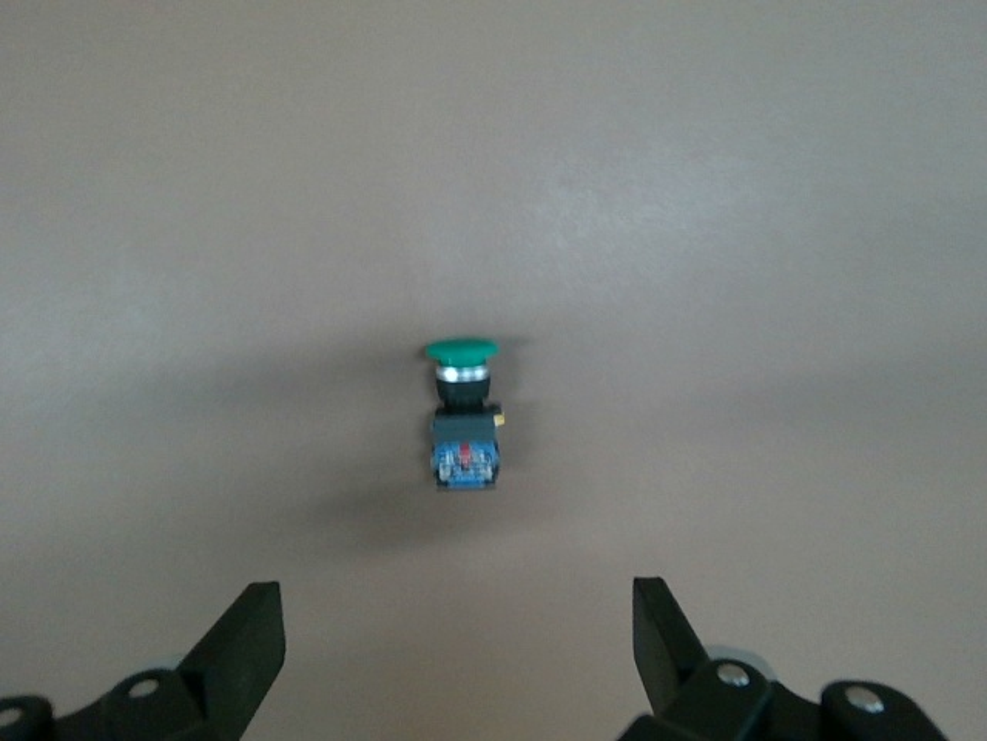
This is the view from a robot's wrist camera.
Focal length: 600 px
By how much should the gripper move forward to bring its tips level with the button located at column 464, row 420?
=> 15.3 centimeters
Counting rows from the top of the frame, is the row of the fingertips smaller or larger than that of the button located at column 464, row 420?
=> larger
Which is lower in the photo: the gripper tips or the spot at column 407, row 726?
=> the spot at column 407, row 726
